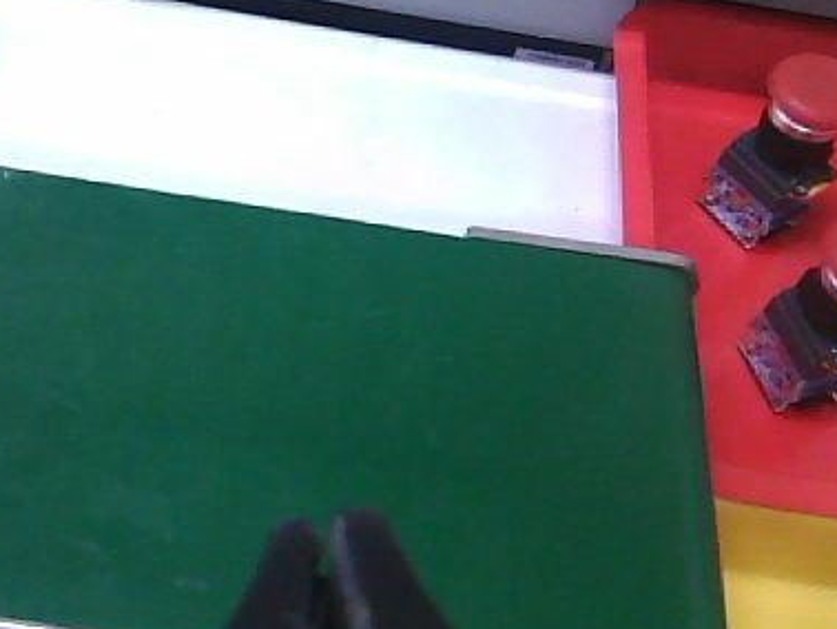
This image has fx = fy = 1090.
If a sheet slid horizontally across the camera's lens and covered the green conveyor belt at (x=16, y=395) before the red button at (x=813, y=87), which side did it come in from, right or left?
Left
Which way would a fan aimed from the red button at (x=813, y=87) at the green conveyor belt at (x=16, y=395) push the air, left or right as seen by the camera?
Left
